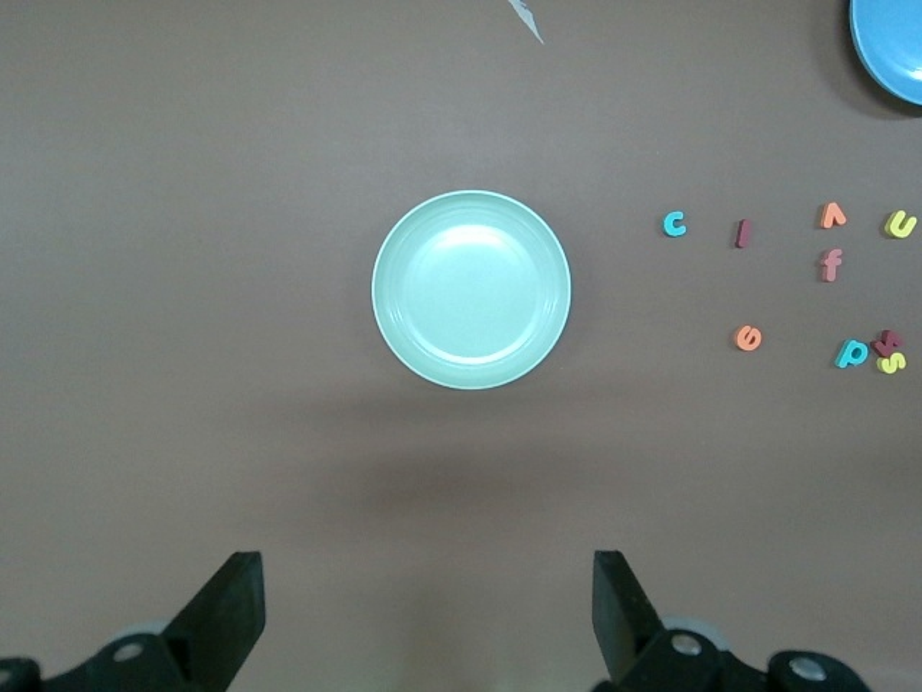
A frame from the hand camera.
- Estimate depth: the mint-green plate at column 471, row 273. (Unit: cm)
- 56.9 centimeters
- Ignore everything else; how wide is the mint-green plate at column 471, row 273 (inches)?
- 7.7 inches
